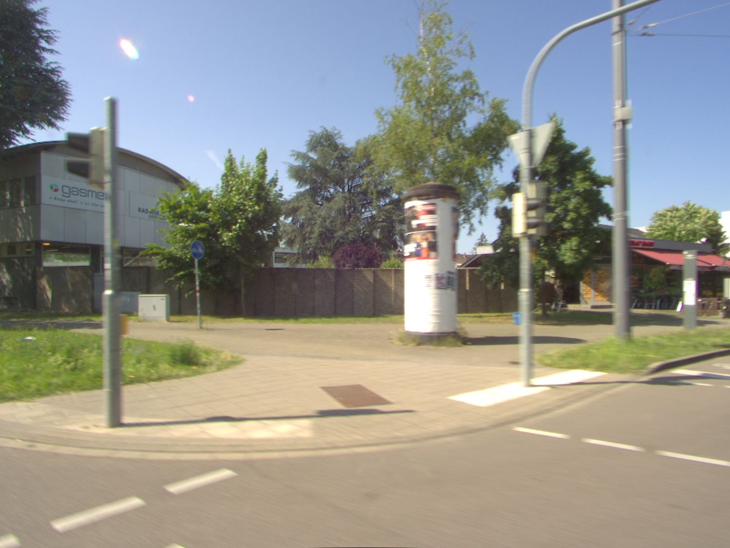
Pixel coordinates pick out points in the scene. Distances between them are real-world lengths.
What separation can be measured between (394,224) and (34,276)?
3100 cm

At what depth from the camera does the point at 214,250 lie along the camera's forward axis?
19.4 m

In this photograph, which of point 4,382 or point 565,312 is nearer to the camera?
point 4,382

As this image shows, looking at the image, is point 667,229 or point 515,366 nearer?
point 515,366

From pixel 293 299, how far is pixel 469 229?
9.34 metres

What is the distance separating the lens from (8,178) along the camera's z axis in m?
25.9

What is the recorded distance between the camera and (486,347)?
11933 millimetres

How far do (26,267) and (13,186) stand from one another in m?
4.55

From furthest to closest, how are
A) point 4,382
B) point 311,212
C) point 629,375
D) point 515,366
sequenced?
point 311,212 > point 515,366 > point 629,375 > point 4,382

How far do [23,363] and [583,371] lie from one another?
30.9 ft

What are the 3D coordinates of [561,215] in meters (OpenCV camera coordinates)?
(8.04, -2.30, 18.39)

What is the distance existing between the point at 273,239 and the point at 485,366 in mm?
13697

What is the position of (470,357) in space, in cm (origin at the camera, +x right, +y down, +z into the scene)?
(247, 187, 1043)

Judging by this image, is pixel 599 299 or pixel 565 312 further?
pixel 599 299

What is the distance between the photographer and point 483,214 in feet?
64.0

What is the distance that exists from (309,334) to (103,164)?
9.93 metres

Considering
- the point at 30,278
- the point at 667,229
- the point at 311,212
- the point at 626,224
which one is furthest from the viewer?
the point at 311,212

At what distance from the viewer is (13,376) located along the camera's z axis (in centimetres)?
638

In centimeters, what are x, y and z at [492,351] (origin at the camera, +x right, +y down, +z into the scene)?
(320, 189, 1127)

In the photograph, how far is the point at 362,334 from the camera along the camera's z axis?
46.7ft

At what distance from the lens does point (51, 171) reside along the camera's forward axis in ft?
81.0

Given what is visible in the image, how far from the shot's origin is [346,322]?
712 inches

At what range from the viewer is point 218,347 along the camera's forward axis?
10.4 meters
